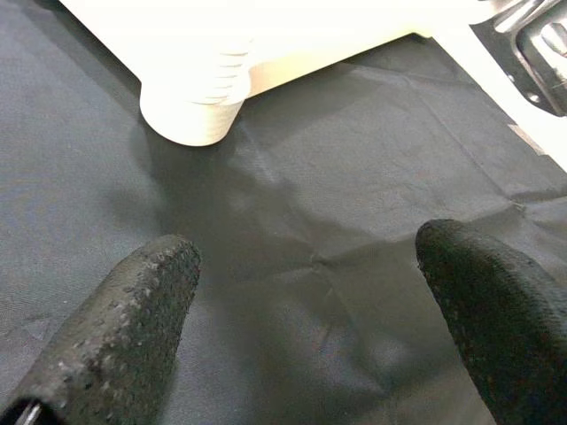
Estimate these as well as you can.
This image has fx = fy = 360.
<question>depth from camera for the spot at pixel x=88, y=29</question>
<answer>252 mm</answer>
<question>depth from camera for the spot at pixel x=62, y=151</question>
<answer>199 mm</answer>
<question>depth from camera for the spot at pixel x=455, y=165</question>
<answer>367 mm</answer>
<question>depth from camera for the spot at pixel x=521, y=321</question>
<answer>65 mm</answer>
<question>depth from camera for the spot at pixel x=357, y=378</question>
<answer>200 mm</answer>
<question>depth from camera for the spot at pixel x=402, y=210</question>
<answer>296 mm</answer>
